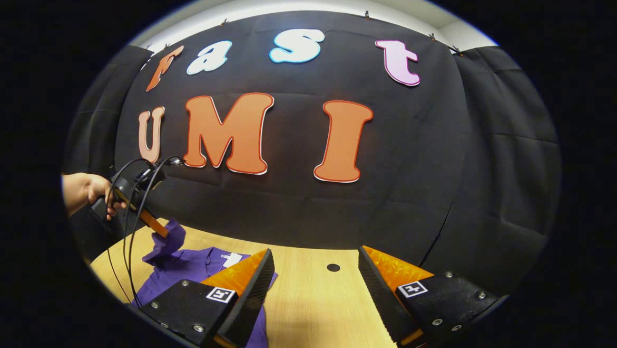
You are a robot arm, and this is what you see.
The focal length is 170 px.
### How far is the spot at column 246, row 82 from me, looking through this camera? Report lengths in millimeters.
453 millimeters

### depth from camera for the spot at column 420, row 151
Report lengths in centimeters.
52.0 centimeters

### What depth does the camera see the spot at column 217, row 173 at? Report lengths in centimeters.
54.8 centimeters

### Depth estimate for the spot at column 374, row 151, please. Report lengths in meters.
0.528 meters

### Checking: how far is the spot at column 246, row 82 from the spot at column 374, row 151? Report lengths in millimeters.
504 millimeters

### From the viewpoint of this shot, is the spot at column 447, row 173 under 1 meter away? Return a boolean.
True

